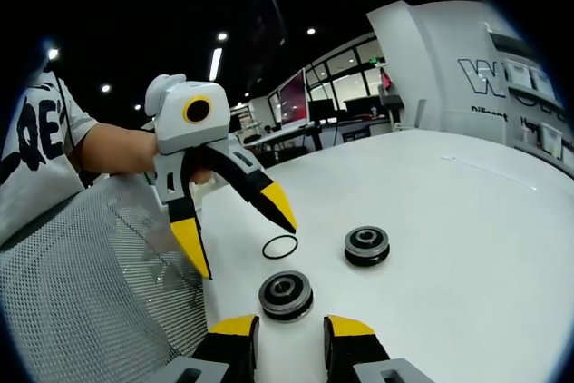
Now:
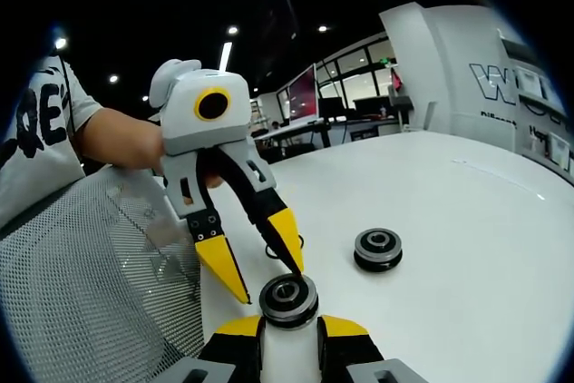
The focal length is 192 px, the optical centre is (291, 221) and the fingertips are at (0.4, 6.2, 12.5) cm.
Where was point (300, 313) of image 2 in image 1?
[296, 305]
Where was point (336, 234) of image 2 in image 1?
[329, 233]
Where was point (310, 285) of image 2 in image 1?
[304, 280]
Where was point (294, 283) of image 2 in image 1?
[290, 279]
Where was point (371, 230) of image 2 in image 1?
[359, 229]
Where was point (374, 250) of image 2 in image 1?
[363, 246]
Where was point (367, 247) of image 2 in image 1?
[356, 244]
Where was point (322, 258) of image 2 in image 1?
[315, 256]
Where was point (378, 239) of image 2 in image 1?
[366, 236]
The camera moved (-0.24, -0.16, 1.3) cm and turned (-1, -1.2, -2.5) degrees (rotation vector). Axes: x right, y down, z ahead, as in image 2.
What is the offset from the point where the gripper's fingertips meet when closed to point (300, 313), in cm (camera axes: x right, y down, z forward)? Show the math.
In image 1: (296, 305)
Lens distortion: small
With the camera's turn undone = (296, 305) rotated by (1, 1.2, 2.5) degrees = (296, 301)
Shift in y = 301 − 313 = -12 px
Pixels from centre = 301 − 221 = 80 px
Depth = (focal length × move down − pixels from centre × move ahead) / shift = (192 × (-0.16) − 80 × 1.3) / (-12) = (-30.72 − 104) / (-12) = -134.72 / (-12) = 11.2 cm
Right of the camera ≈ 0.6 cm
Down from the camera ≈ 5.8 cm
From the fingertips = (right, down, depth) − fingertips = (0.6, 5.8, 11.2) − (0.4, 6.2, 12.5) = (0.2, -0.4, -1.3) cm
Would the fingertips close on that exact spot? yes
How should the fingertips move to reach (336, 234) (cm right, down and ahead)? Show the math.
In image 1: (329, 233)
Lens distortion: small
With the camera's turn undone = (329, 233) rotated by (1, 1.2, 2.5) degrees = (333, 231)
Shift in x = 333 − 336 = -3 px, too small to triangulate
Estimated depth ≈ 20.6 cm
Right of the camera ≈ 5.0 cm
Down from the camera ≈ 1.5 cm
From the fingertips = (right, down, depth) − fingertips = (5.0, 1.5, 20.6) − (0.4, 6.2, 12.5) = (4.6, -4.7, 8.1) cm
Would the fingertips close on that exact spot? no
